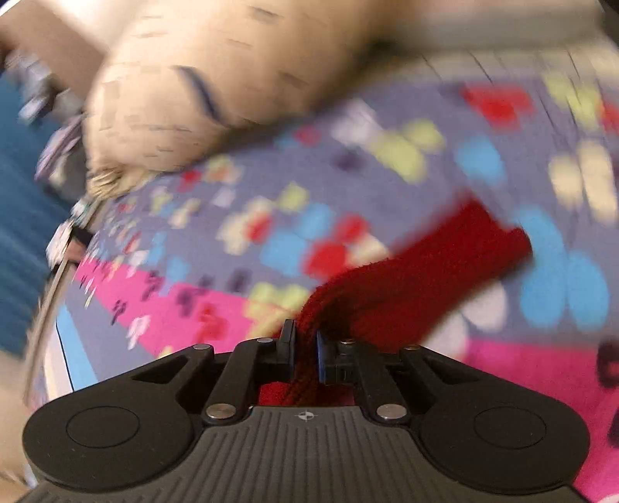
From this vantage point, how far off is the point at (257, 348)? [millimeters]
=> Around 92 millimeters.
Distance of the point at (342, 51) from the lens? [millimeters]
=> 280 millimeters, roughly.
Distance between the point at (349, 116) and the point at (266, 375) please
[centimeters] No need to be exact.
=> roughly 32 centimeters
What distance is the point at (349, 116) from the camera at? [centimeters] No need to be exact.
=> Looks like 32 centimeters.
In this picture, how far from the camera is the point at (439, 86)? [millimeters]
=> Roughly 253 millimeters.
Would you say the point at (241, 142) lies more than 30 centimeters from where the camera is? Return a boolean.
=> True
